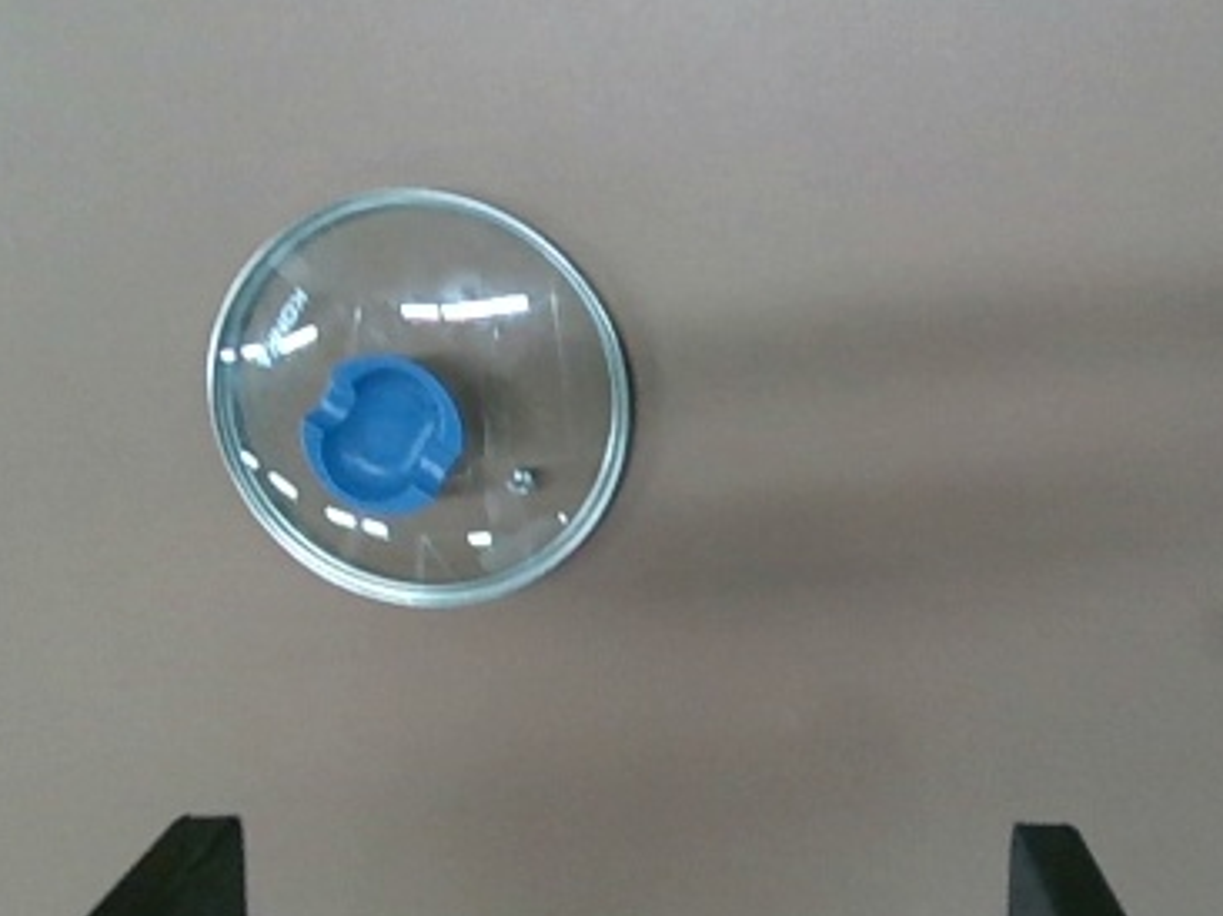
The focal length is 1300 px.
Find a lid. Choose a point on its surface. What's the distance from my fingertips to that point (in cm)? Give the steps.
Where the fingertips would meet: pixel (634, 848), depth ~ 16.4 cm
Lid: pixel (416, 439), depth ~ 47.8 cm
Ahead = object depth - fingertip depth = 47.8 - 16.4 = 31.4 cm
Right of the fingertips ~ -10.0 cm
Down from the fingertips ~ -3.3 cm
Distance = sqrt(ahead**2 + right**2 + down**2) = sqrt(31.4**2 + (-10.0)**2 + (-3.3)**2) = 33.1 cm
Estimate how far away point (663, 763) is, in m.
0.55
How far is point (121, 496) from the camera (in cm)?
54.3
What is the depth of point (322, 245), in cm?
51.2
